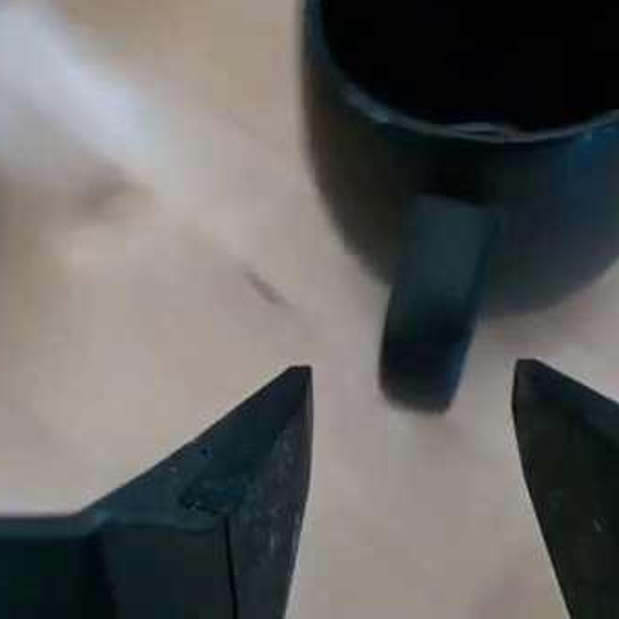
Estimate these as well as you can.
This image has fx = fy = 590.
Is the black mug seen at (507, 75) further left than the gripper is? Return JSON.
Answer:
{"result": false}
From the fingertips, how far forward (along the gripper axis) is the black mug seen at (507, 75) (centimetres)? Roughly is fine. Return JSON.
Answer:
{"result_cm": 11}
